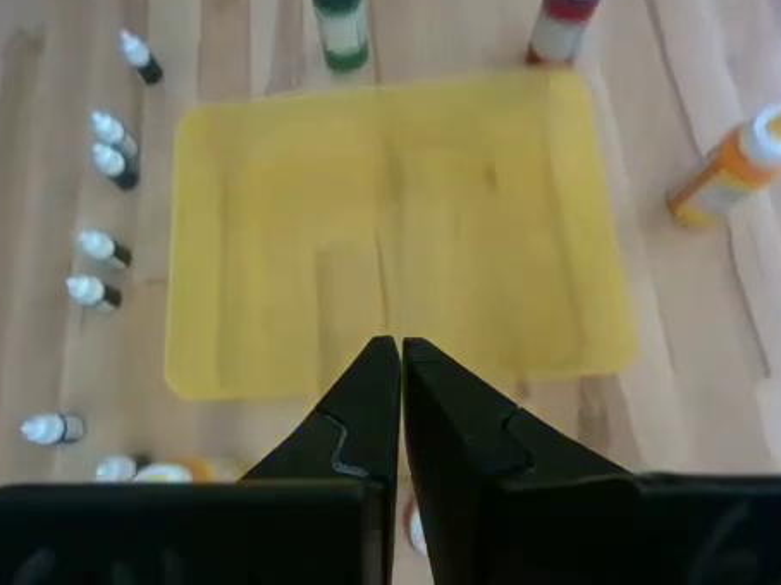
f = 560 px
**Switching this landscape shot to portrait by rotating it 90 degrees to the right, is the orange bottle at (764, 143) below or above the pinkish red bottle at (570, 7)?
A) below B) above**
A) below

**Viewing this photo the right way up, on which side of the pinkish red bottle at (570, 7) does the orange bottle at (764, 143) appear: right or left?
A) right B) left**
A) right

